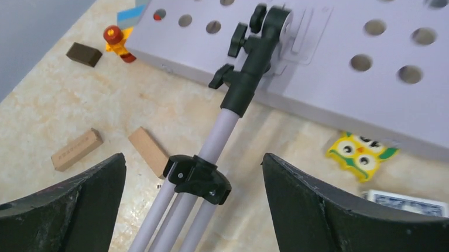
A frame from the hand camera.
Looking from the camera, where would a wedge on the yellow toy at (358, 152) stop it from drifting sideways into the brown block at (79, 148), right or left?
left
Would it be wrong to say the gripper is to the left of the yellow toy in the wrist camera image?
no
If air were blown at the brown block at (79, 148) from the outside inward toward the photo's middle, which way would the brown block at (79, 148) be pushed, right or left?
right
